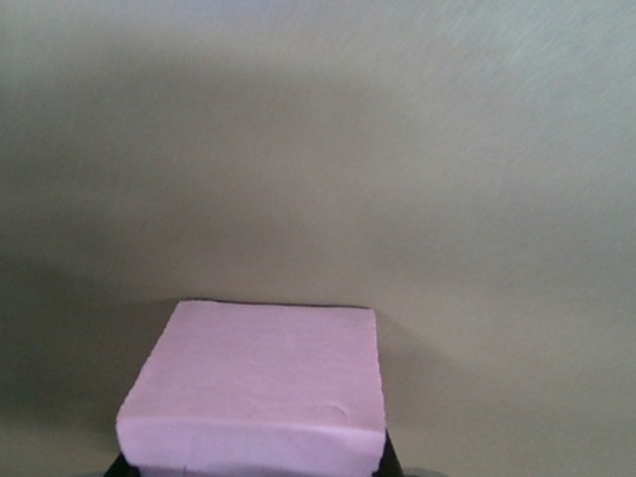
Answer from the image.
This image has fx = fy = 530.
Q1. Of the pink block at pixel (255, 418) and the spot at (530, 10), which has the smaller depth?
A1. pink block at pixel (255, 418)

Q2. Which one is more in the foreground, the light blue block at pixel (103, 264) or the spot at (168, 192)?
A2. not in frame

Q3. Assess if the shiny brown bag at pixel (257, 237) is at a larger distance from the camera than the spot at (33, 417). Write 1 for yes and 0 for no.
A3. not in this picture

